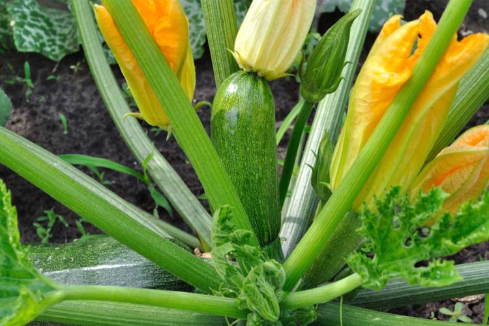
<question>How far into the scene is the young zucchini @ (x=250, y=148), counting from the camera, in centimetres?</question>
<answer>71.2 centimetres</answer>
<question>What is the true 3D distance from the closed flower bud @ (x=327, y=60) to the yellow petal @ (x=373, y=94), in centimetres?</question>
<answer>6.9 centimetres</answer>
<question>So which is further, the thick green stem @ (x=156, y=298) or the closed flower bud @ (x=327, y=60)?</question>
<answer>the closed flower bud</answer>
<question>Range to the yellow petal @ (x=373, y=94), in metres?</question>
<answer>0.630 metres</answer>
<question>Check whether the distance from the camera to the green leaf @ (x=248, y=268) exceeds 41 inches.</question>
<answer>no</answer>
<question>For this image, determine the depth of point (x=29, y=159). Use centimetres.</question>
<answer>60.3 centimetres</answer>
